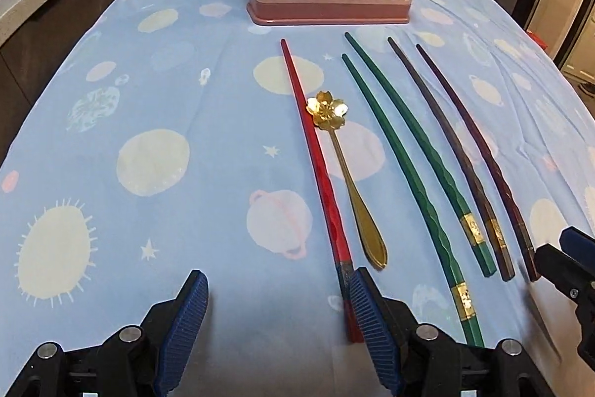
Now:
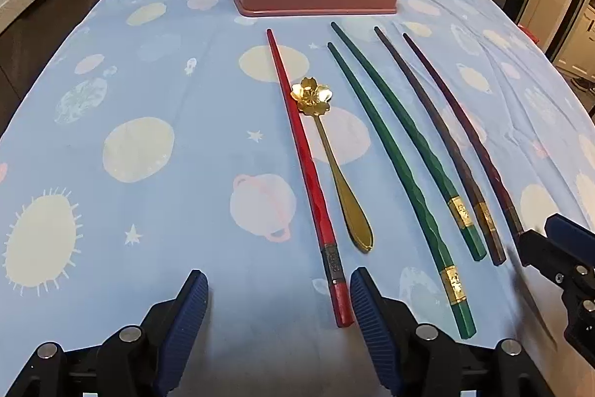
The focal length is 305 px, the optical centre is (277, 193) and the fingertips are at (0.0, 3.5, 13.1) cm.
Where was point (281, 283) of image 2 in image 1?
[297, 299]
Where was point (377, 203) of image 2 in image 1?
[391, 221]
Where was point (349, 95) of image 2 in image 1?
[363, 108]
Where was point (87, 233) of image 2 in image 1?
[101, 246]
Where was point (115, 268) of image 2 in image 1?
[131, 283]
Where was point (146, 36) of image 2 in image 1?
[158, 44]
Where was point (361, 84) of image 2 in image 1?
[375, 97]
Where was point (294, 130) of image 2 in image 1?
[310, 145]
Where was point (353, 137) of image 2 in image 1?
[368, 153]
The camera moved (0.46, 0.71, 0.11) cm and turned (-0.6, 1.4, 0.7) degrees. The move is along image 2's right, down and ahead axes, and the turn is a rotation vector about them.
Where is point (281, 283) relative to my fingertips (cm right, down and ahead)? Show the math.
In image 1: (297, 299)
Lens distortion: too large to triangulate
Estimated depth ≈ 13.7 cm
Right of the camera ≈ 0.2 cm
Down from the camera ≈ 4.2 cm
Offset = (right, down, depth) - fingertips = (0.2, 4.2, 13.7) - (0.0, 3.5, 13.1) = (0.2, 0.7, 0.6) cm
Between the fingers? yes
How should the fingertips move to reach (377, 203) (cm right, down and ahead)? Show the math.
In image 1: (391, 221)
Lens distortion: too large to triangulate
Estimated depth ≈ 16.0 cm
Right of the camera ≈ 5.5 cm
Down from the camera ≈ 0.6 cm
Offset = (right, down, depth) - fingertips = (5.5, 0.6, 16.0) - (0.0, 3.5, 13.1) = (5.5, -2.9, 2.9) cm
Between the fingers? no
